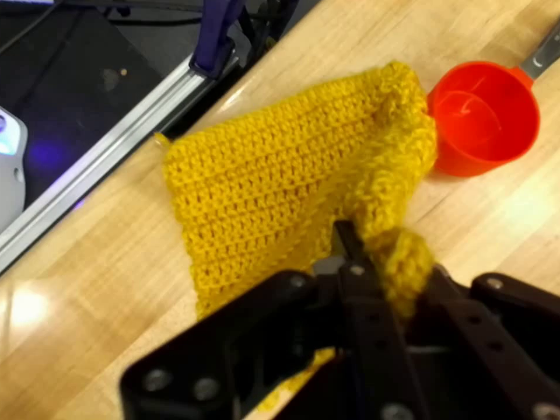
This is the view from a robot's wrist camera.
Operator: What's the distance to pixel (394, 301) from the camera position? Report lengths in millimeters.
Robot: 120
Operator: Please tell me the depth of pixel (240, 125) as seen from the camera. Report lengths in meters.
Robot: 0.267
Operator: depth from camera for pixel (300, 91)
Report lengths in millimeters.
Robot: 285
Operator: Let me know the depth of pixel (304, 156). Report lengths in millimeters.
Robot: 259
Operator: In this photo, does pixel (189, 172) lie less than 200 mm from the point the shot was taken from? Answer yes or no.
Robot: No
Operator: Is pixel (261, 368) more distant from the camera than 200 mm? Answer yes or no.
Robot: No
